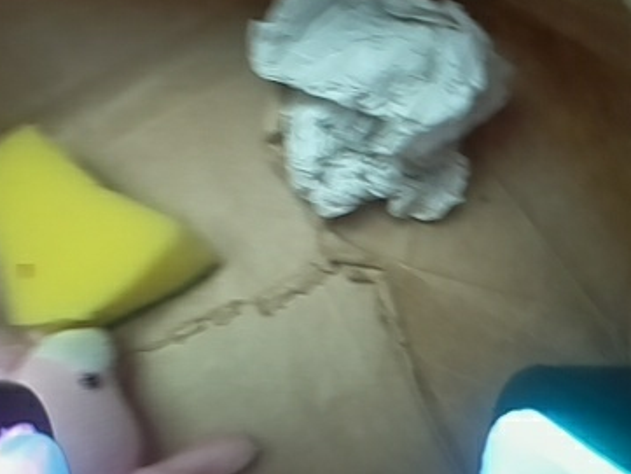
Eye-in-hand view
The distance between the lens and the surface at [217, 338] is 0.153 m.
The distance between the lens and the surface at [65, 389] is 0.121 m.
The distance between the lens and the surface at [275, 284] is 0.157 m.
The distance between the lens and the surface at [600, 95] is 0.163 m.
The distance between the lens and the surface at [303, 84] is 0.143 m.
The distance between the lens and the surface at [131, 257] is 0.132 m.
